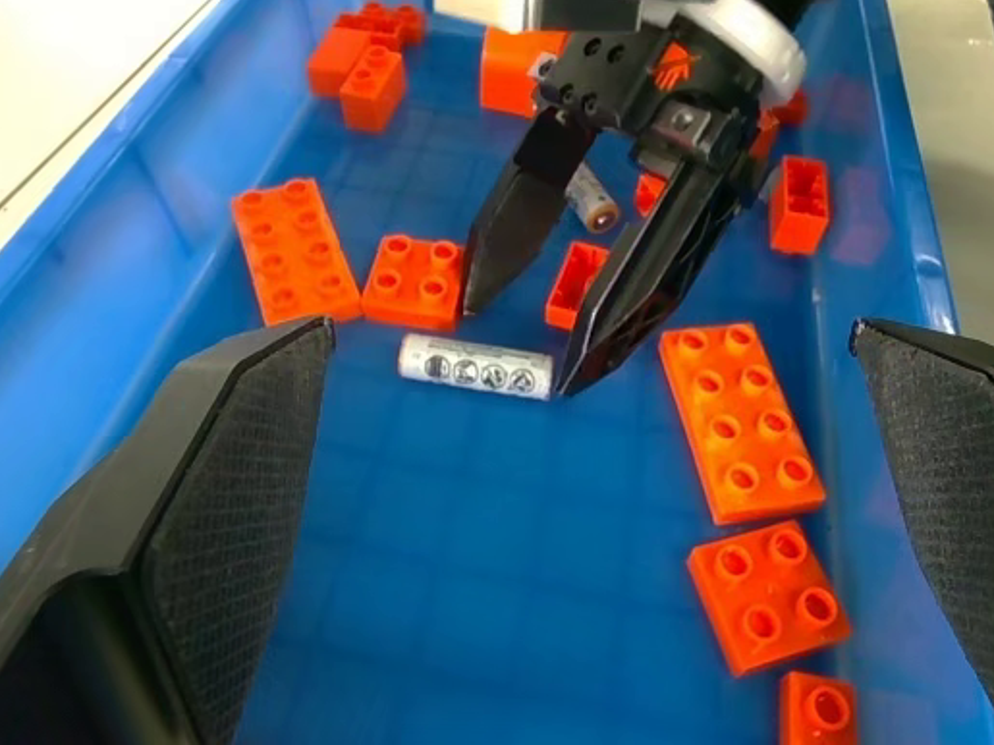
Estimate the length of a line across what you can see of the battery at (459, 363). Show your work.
Real span ~ 4.4 cm
Endpoints: (401, 354), (551, 379)
Span in pixels = sqrt((551 - 401)**2 + (379 - 354)**2) = 152 px
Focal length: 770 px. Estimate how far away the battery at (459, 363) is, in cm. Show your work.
Depth = focal length * real span / span in pixels = 770 * 4.4 / 152 = 22.3 cm
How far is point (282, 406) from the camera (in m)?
0.08
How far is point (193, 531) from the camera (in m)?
0.06
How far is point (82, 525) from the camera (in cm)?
5.8
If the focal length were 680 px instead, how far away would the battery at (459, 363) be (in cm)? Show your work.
Depth = focal length * real span / span in pixels = 680 * 4.4 / 152 = 19.7 cm
